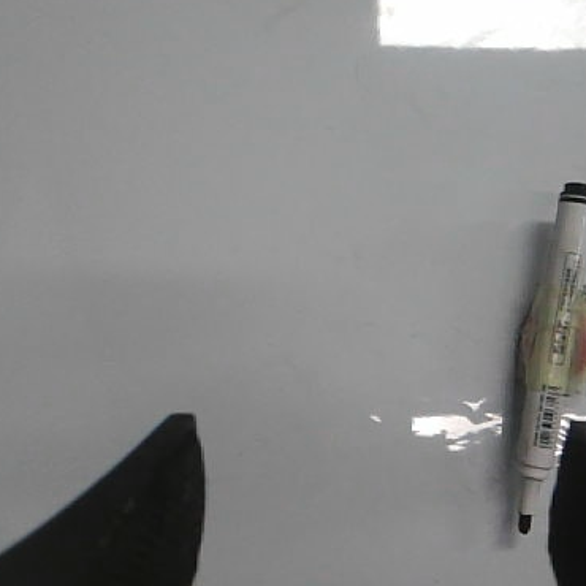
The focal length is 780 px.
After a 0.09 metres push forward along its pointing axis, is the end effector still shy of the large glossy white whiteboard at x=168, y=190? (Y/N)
Y.
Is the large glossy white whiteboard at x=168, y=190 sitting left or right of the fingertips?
left
